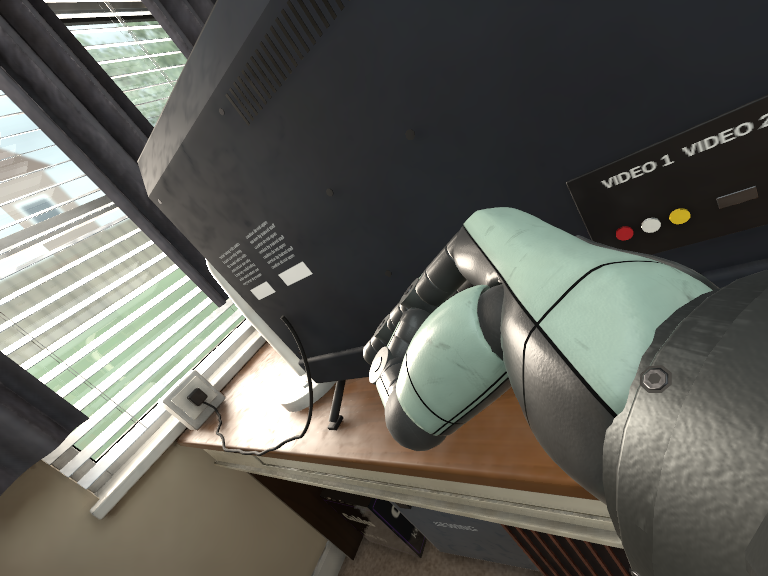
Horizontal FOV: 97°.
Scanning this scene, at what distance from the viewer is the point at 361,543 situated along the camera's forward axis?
1.254 m

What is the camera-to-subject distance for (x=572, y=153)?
22.2 centimetres

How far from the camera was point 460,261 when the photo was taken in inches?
4.73

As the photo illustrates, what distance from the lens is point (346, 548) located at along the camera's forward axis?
121.1 centimetres

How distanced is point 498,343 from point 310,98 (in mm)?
268

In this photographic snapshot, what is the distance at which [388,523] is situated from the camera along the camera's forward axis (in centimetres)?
102.9

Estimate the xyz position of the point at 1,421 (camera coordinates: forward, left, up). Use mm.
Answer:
(660, 746, -260)

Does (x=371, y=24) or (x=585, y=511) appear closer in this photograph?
(x=371, y=24)

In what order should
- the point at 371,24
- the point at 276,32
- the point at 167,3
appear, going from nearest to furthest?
the point at 371,24
the point at 276,32
the point at 167,3

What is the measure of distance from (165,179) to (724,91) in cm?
50.6

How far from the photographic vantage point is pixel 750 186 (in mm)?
195

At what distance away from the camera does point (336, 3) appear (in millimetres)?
226

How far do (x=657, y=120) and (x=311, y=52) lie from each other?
23.3cm

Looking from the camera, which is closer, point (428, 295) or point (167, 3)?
point (428, 295)

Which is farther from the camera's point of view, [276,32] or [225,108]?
[225,108]

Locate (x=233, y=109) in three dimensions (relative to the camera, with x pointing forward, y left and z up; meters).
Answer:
(0.311, 0.139, 0.164)

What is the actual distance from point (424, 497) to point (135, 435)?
2.666ft

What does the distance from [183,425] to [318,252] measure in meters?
0.886

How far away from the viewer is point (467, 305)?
9.0cm

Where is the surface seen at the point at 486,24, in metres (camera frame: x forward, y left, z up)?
(0.201, -0.061, 0.156)

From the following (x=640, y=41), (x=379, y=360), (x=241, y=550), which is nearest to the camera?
(x=379, y=360)

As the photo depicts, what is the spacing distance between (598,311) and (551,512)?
41.6 centimetres

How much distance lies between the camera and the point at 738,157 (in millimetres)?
189
